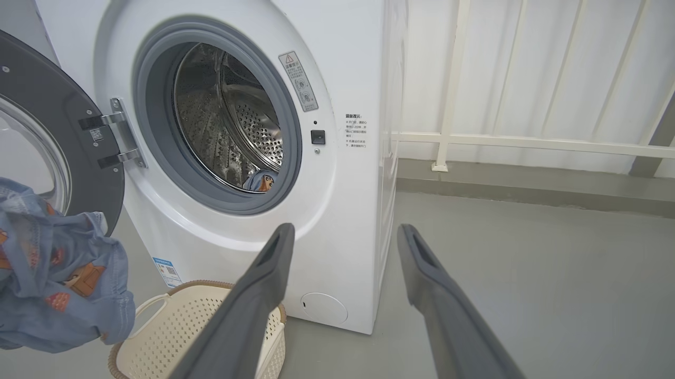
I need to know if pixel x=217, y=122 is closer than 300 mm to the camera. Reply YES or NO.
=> NO
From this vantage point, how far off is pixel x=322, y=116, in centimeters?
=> 35
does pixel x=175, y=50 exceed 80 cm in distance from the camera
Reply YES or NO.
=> NO
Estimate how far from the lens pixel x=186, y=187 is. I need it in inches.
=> 20
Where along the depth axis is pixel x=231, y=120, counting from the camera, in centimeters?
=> 75
